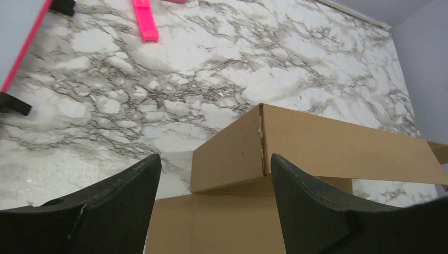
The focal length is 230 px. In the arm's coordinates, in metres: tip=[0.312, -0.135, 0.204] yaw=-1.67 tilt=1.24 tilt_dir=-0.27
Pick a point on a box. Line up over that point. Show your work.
Box: at (218, 220)
Where the gripper would land: (157, 184)
Gap right in the picture ≈ 0.091 m
Gap up in the picture ≈ -0.048 m
Picture right, in the arm's axes = (cos(yaw), sin(yaw)) = (cos(-1.67), sin(-1.67)) = (-0.099, -0.995)
Picture up, in the arm's axes = (-sin(yaw), cos(yaw)) = (0.995, -0.099)
Move = gap right × picture right + gap up × picture up = 0.091 × (-0.099, -0.995) + (-0.048) × (0.995, -0.099) = (-0.057, -0.086) m
Goal = tip + move = (0.312, -0.135) + (-0.057, -0.086) = (0.255, -0.221) m
Distance to move = √((-0.057)² + (-0.086)²) = 0.103 m
Lined up before moving (within 0.02 m)? 0.103 ≥ 0.02, so no
